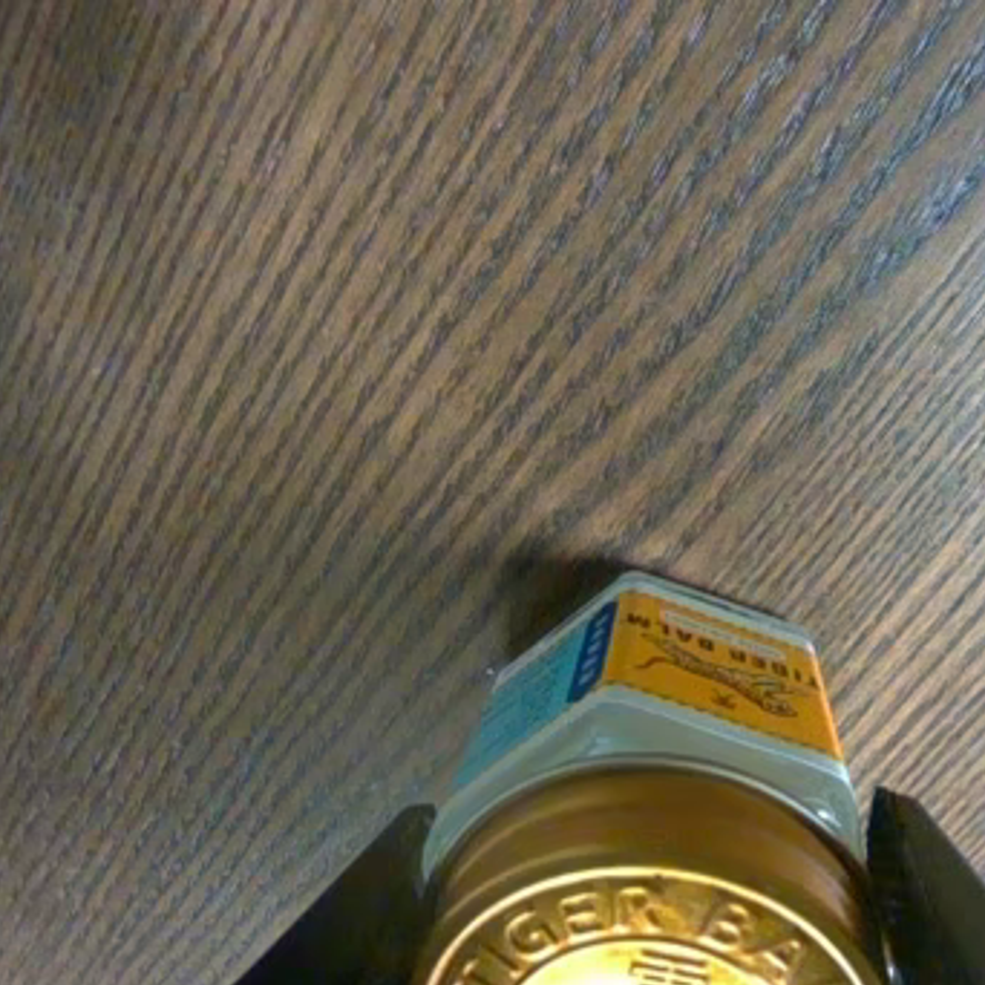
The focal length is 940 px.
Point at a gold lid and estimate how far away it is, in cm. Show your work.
Pixel: (655, 911)
Edge pixels: (439, 901), (862, 901)
Span in pixels = 862 - 439 = 423 px
Real span ≈ 3.4 cm
Distance from the camera = focal length · real span / span in pixels = 940 · 3.4 / 423 = 7.6 cm
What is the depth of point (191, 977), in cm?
14.2
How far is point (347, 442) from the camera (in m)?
0.113
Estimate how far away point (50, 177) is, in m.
0.106
